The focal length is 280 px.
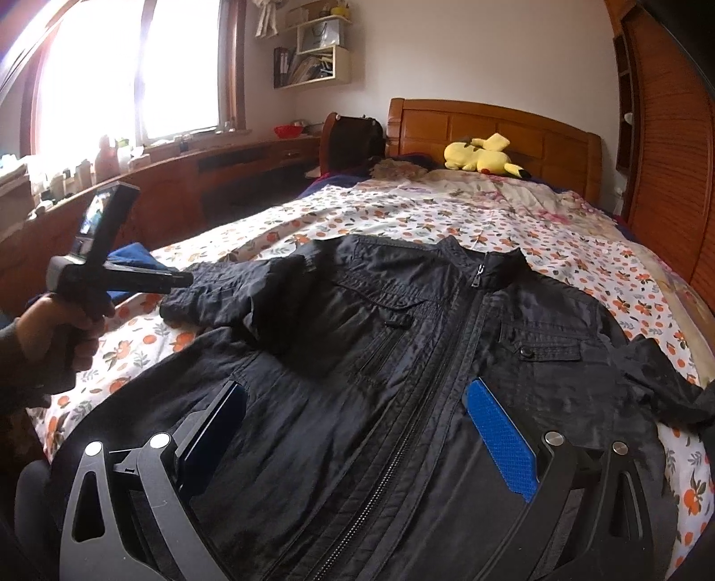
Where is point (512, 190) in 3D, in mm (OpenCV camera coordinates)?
(770, -573, 1139)

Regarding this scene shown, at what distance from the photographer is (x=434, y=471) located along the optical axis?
0.166 metres

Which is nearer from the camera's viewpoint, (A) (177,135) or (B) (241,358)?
(B) (241,358)

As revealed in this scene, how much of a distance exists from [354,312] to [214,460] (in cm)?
27.1

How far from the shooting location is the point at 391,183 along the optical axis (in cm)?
122.0

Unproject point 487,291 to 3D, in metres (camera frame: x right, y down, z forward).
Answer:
(0.198, -0.020, 0.390)

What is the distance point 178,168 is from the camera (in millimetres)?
928

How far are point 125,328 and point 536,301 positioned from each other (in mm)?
626

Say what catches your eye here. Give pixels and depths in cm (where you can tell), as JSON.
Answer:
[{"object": "black zip jacket", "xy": [402, 339], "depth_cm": 30.6}, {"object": "wooden headboard", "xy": [492, 120], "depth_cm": 131.2}, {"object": "flowered bed", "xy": [402, 214], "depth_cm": 75.8}, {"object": "yellow plush toy", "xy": [483, 156], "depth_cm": 129.8}, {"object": "slatted wardrobe", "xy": [670, 156]}, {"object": "long wooden desk", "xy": [224, 165], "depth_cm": 117.1}]

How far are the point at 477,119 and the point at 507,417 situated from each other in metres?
1.908

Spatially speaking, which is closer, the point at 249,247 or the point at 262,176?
the point at 249,247

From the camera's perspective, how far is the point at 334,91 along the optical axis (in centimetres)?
169.6

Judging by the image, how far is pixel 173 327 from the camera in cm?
33.3

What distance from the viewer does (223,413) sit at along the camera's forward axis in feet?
0.290

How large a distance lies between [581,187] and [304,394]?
1924mm

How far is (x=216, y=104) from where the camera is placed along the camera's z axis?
4.496ft

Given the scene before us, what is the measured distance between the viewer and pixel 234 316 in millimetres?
296

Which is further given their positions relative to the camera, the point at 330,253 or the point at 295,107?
the point at 295,107
